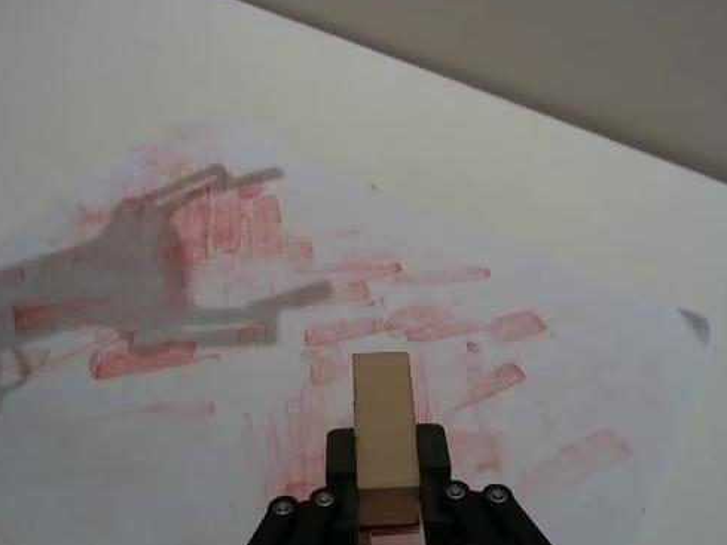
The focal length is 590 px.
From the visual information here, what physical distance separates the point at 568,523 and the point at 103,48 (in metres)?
0.398

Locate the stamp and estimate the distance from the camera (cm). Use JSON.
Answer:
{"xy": [384, 434], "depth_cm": 16.4}

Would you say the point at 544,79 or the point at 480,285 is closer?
the point at 480,285

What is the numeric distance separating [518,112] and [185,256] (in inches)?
7.70

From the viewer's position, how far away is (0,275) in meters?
0.271

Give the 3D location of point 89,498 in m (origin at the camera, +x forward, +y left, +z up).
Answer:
(0.197, 0.094, -0.077)

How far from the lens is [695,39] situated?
0.262 metres

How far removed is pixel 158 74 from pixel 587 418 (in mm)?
321

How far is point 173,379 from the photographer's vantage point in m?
0.227

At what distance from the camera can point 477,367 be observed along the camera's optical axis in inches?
8.75

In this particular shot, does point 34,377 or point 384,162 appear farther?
point 384,162

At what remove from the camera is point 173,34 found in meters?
0.403

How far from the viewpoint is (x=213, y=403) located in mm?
219

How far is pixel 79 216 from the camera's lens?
294mm

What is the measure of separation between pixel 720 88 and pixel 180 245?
0.259 m

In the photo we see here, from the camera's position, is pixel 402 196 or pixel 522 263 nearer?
pixel 522 263

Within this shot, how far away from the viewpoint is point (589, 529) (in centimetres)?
18.1

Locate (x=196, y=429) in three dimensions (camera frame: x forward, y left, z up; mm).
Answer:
(212, 61, -58)

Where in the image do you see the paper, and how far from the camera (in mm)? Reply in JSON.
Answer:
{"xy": [194, 428], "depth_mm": 212}
